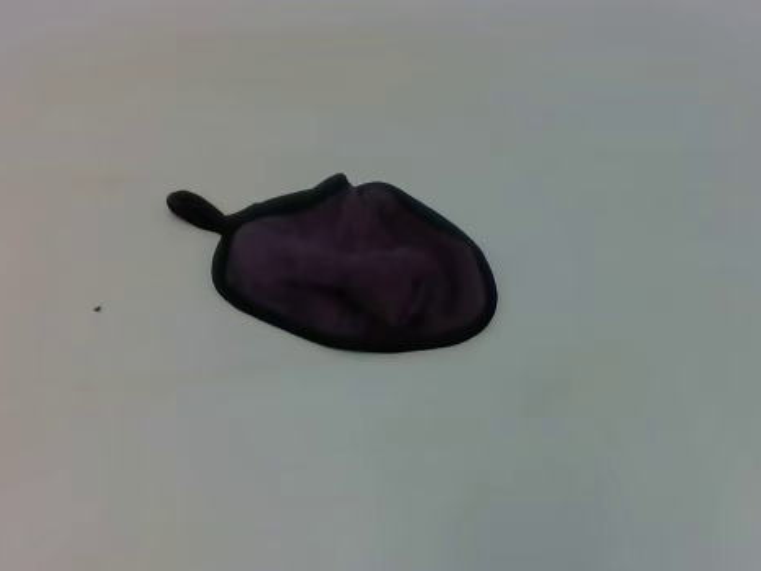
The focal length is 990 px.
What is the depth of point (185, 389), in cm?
54.2
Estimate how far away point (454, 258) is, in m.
0.584
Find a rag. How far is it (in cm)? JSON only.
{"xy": [356, 266], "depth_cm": 56.8}
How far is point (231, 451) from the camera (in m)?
0.524
